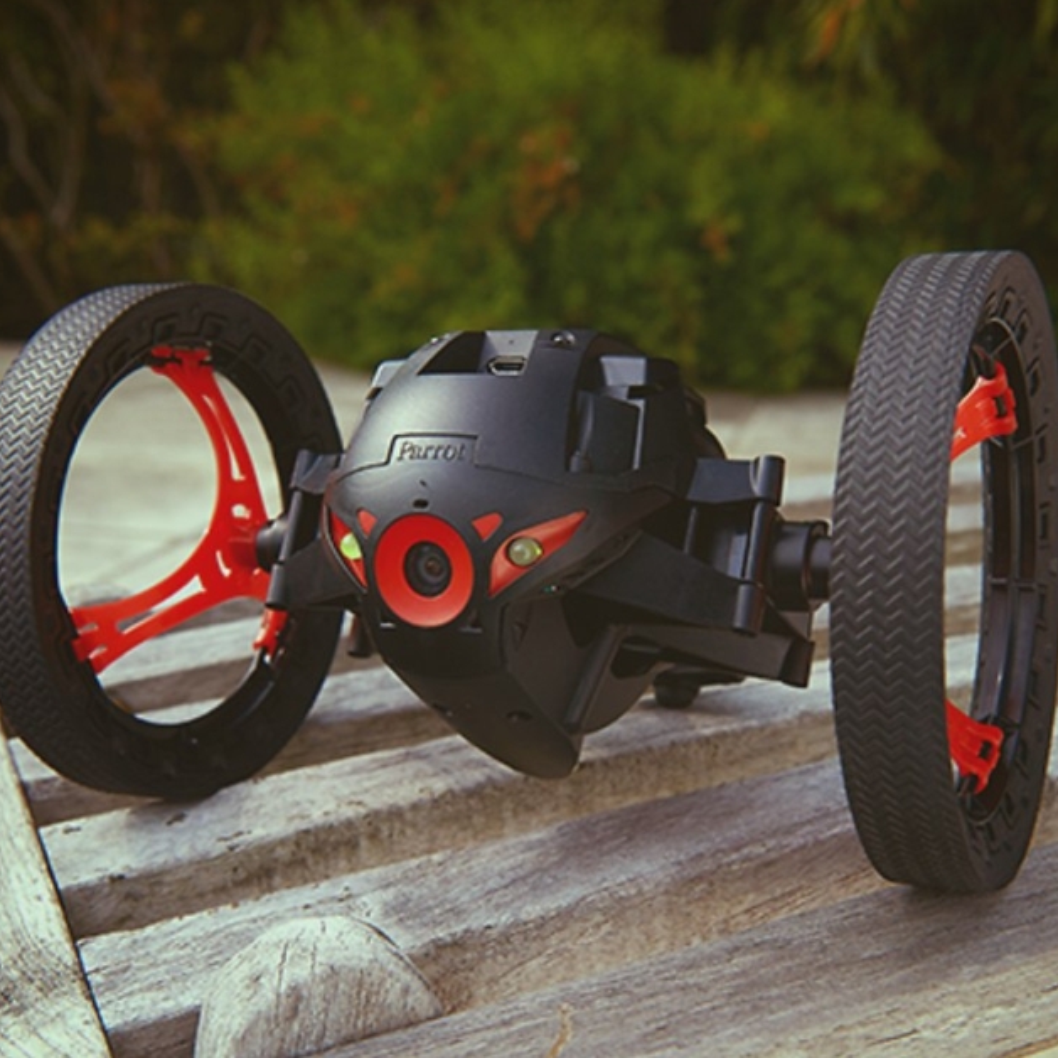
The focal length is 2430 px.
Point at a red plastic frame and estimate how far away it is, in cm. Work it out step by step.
Position in the image: (972, 432)
Endpoints: (976, 792), (996, 364)
Apparent size = √((996 - 976)² + (792 - 364)²) = 428 px
True size ≈ 7.5 cm
Distance from the camera = focal length · true size / apparent size = 2430 · 7.5 / 428 = 42.6 cm
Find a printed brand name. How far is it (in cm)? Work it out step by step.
Position in the image: (433, 448)
Endpoints: (393, 450), (472, 448)
Apparent size = √((472 - 393)² + (450 - 448)²) = 79 px
True size ≈ 1.3 cm
Distance from the camera = focal length · true size / apparent size = 2430 · 1.3 / 79 = 40.0 cm
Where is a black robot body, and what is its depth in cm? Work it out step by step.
Position in the image: (555, 539)
Endpoints: (346, 452), (807, 644)
Apparent size = √((807 - 346)² + (644 - 452)²) = 499 px
True size ≈ 8.7 cm
Distance from the camera = focal length · true size / apparent size = 2430 · 8.7 / 499 = 42.4 cm
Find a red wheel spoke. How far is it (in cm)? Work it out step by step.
Position in the image: (214, 546)
Endpoints: (100, 671), (208, 354)
Apparent size = √((208 - 100)² + (671 - 354)²) = 335 px
True size ≈ 6.7 cm
Distance from the camera = focal length · true size / apparent size = 2430 · 6.7 / 335 = 48.6 cm
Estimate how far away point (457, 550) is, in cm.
40.6
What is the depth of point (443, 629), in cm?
41.0
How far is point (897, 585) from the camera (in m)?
0.375
